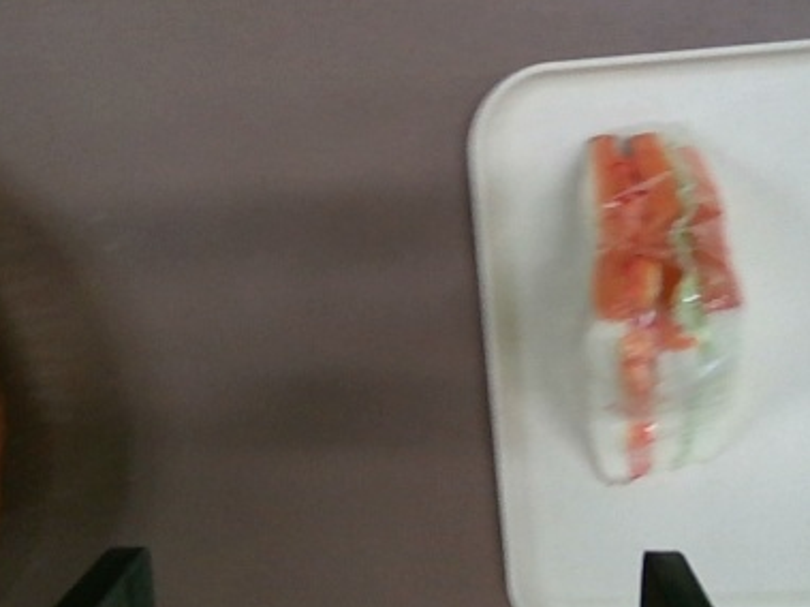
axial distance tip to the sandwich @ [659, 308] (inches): 6.9
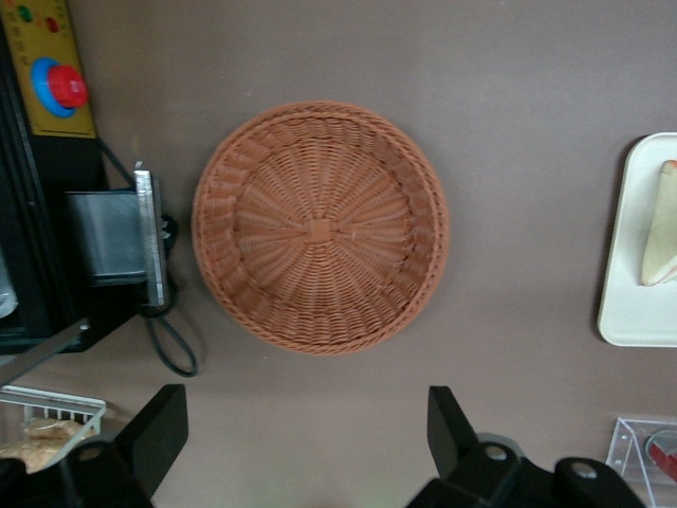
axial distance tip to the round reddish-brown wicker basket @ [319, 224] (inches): 13.8
